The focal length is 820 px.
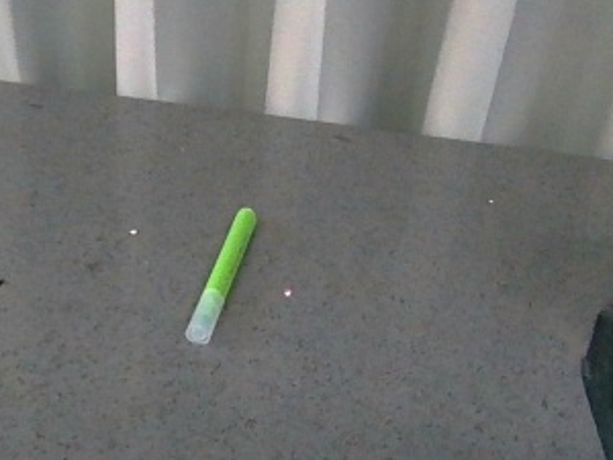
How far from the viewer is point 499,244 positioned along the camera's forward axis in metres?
0.620

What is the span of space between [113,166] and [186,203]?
78 mm

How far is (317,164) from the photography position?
2.237ft

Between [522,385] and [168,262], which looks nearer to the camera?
[522,385]

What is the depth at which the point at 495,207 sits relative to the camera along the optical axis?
661 millimetres

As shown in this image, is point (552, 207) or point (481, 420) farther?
point (552, 207)

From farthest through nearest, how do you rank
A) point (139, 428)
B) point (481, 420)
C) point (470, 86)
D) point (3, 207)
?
1. point (470, 86)
2. point (3, 207)
3. point (481, 420)
4. point (139, 428)

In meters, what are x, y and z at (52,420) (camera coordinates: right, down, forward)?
(-0.137, 0.103, 0.432)

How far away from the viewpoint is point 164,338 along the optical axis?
49.4 centimetres

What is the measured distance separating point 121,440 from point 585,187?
1.459 ft

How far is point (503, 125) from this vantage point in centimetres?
74.6

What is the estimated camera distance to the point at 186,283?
0.539 m

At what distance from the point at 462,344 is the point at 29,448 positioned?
26.5 cm

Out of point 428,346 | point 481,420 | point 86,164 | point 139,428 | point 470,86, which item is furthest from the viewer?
point 470,86

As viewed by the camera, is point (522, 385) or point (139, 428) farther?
point (522, 385)

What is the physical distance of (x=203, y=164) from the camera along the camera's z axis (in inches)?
26.05

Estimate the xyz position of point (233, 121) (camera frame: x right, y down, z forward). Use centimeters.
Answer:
(-6.5, -9.7, 72.6)

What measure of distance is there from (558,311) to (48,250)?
0.341m

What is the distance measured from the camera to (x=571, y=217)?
26.01 inches

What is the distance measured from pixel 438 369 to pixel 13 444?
0.813 feet

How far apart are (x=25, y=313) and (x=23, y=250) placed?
2.51 inches

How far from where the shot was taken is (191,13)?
0.703m

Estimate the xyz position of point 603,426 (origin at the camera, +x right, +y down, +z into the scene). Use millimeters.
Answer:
(35, 23, 106)
